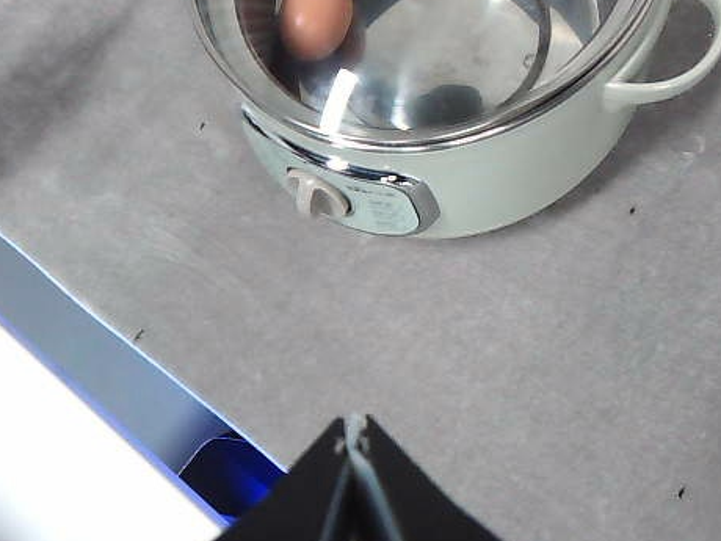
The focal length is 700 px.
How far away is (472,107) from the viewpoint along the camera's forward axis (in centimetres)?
43.5

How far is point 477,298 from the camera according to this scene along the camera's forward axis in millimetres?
441

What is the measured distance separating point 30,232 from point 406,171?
0.320 metres

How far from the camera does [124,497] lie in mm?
440

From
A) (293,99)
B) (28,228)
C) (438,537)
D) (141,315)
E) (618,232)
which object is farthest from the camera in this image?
(28,228)

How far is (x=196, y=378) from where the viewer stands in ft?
1.520

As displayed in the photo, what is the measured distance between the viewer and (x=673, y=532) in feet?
1.242

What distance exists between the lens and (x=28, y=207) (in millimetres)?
532

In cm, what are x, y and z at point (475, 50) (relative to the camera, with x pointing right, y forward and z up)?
(7.2, 44.9, 13.7)

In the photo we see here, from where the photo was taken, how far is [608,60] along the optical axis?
1.063 feet

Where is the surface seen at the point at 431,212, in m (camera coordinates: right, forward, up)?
(0.038, 0.381, 0.031)

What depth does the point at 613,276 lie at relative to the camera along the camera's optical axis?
427 mm

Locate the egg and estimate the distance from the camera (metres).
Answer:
(315,13), 0.435 metres

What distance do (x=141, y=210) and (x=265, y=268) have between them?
4.25 inches

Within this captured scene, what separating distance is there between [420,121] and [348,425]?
1.141ft

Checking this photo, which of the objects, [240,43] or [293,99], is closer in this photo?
[293,99]

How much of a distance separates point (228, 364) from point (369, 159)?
0.620 ft

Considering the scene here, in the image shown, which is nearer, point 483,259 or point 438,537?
point 438,537
